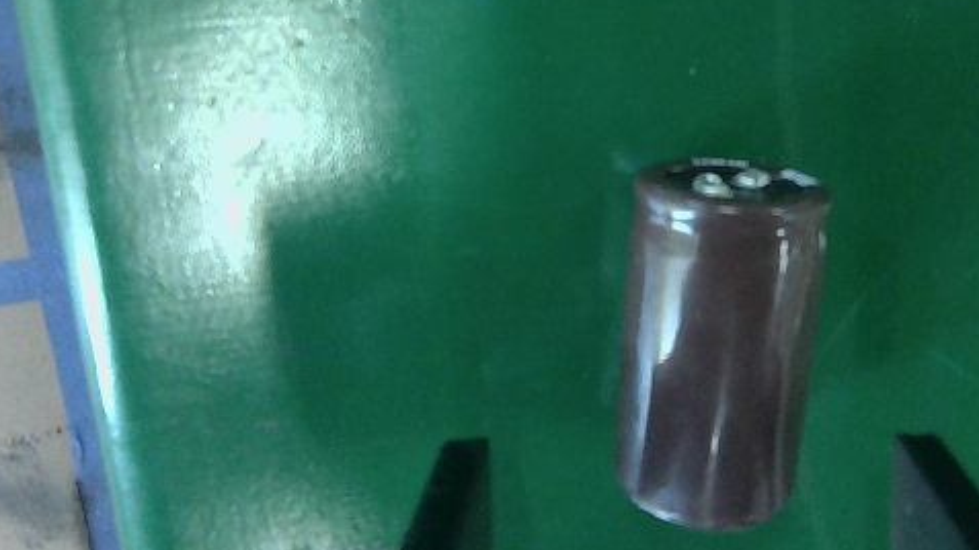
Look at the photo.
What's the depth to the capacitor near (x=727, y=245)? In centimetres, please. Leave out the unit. 13.1
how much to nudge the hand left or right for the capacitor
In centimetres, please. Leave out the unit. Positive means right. +0.3
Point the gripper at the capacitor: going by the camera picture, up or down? up
